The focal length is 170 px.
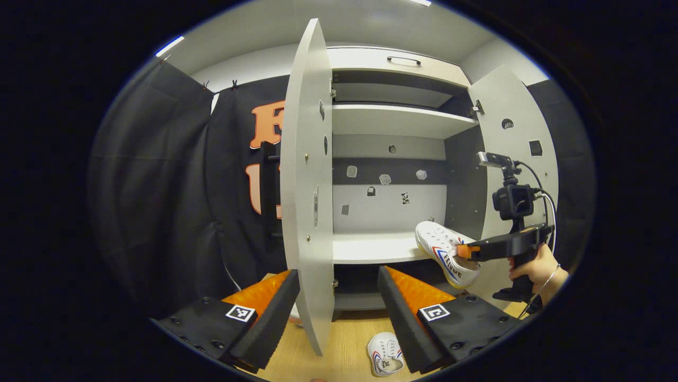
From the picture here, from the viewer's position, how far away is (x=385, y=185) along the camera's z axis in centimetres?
63.1

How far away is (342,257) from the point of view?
1.364 ft

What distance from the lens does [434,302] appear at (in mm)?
73

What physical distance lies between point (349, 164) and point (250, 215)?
0.537 metres

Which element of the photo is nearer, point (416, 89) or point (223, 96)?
point (416, 89)

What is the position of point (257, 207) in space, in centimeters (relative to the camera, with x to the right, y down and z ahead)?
(-37.8, 7.3, 73.1)

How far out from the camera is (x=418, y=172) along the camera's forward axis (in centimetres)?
62.2

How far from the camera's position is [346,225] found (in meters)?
0.647

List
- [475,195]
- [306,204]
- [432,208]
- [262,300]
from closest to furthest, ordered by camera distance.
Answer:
[262,300]
[306,204]
[475,195]
[432,208]

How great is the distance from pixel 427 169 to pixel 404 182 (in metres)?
0.119

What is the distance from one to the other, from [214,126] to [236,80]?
0.442 m

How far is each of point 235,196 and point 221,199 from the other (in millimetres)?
84

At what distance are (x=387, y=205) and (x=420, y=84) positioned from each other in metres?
0.539

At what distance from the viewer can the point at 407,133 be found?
590 mm

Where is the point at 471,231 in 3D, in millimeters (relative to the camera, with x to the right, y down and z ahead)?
(457, 147, 433)

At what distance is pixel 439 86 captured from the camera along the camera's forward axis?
40.9 centimetres

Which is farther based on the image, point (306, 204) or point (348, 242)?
point (348, 242)

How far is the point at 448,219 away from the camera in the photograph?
0.595 metres

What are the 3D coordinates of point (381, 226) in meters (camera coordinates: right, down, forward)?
(0.170, 0.148, 0.640)

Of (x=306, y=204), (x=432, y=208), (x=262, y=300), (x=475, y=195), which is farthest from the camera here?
(x=432, y=208)

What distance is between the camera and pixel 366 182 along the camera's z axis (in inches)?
24.90

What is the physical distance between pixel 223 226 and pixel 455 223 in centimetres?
104.5
